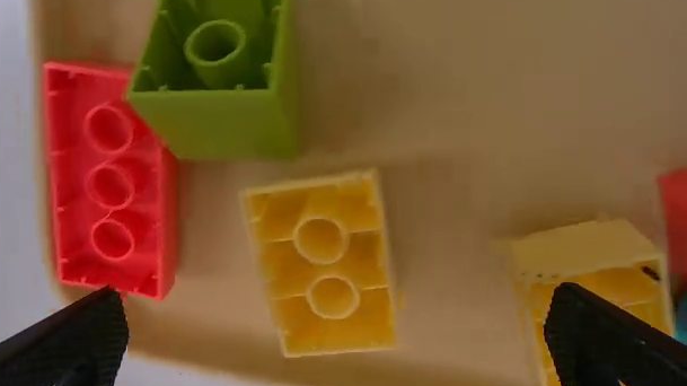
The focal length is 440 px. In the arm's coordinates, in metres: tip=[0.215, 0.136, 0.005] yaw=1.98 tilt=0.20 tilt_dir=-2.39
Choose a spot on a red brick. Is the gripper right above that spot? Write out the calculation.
Red brick: pixel (108, 185)
Spot straight below the gripper: (342, 270)
Error right in the picture ≈ -0.069 m
Error up in the picture ≈ 0.015 m
Picture right, in the arm's axes = (cos(yaw), sin(yaw)) = (cos(1.98), sin(1.98)) = (-0.398, 0.917)
Picture up, in the arm's axes = (-sin(yaw), cos(yaw)) = (-0.917, -0.398)
Move = error right × picture right + error up × picture up = -0.069 × (-0.398, 0.917) + 0.015 × (-0.917, -0.398) = (0.014, -0.069) m
New position = tip + move = (0.215, 0.136) + (0.014, -0.069) = (0.229, 0.067) m
Length of the move = √(0.014² + (-0.069)²) = 0.070 m
Lined up (within 0.02 m)? 0.070 ≥ 0.02, so no
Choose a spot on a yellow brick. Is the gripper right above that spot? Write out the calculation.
Yellow brick: pixel (320, 266)
Spot straight below the gripper: (342, 270)
Error right in the picture ≈ -0.006 m
Error up in the picture ≈ -0.001 m
Picture right, in the arm's axes = (cos(yaw), sin(yaw)) = (cos(1.98), sin(1.98)) = (-0.398, 0.917)
Picture up, in the arm's axes = (-sin(yaw), cos(yaw)) = (-0.917, -0.398)
Move = error right × picture right + error up × picture up = -0.006 × (-0.398, 0.917) + (-0.001) × (-0.917, -0.398) = (0.003, -0.005) m
New position = tip + move = (0.215, 0.136) + (0.003, -0.005) = (0.218, 0.131) m
Length of the move = √(0.003² + (-0.005)²) = 0.006 m
Lined up (within 0.02 m)? 0.006 < 0.02, so yes
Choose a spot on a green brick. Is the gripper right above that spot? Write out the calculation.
Green brick: pixel (219, 72)
Spot straight below the gripper: (342, 270)
Error right in the picture ≈ -0.028 m
Error up in the picture ≈ 0.049 m
Picture right, in the arm's axes = (cos(yaw), sin(yaw)) = (cos(1.98), sin(1.98)) = (-0.398, 0.917)
Picture up, in the arm's axes = (-sin(yaw), cos(yaw)) = (-0.917, -0.398)
Move = error right × picture right + error up × picture up = -0.028 × (-0.398, 0.917) + 0.049 × (-0.917, -0.398) = (-0.034, -0.045) m
New position = tip + move = (0.215, 0.136) + (-0.034, -0.045) = (0.181, 0.091) m
Length of the move = √((-0.034)² + (-0.045)²) = 0.056 m
Lined up (within 0.02 m)? 0.056 ≥ 0.02, so no
